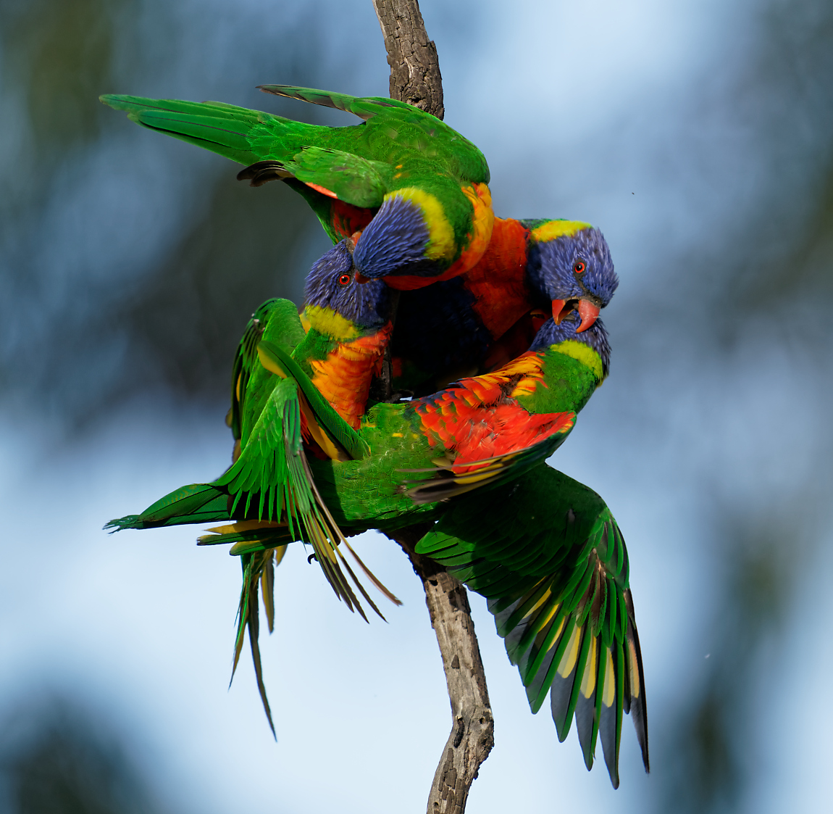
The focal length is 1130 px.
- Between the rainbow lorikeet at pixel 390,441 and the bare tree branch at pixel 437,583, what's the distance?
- 11.5 centimeters
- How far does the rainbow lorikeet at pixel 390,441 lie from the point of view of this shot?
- 50.7 centimeters
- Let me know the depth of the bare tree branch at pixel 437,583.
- 59.0 centimeters
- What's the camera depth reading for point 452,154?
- 54.5 centimeters
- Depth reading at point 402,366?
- 58.4 centimeters
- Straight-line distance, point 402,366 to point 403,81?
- 16.6 centimeters
